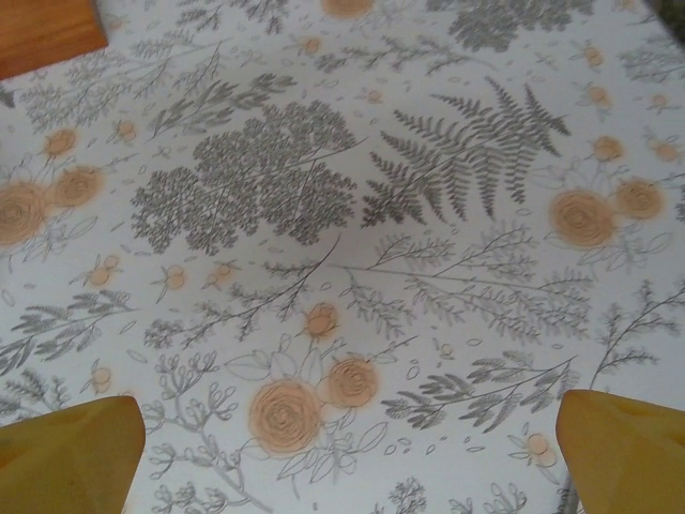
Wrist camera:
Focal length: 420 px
Does the point at (516,87) fall at a range of less than 0.7 meters from the camera? (Y/N) Y
Does the point at (402,296) fall at a range of less than 0.4 meters from the camera? (Y/N) Y
Does the point at (221,67) fall at a range of less than 0.6 meters from the camera? (Y/N) Y
Does the point at (542,344) fall at a range of less than 0.1 meters from the camera? (Y/N) N
Does the point at (469,41) fall at a range of less than 0.77 meters from the camera? (Y/N) Y
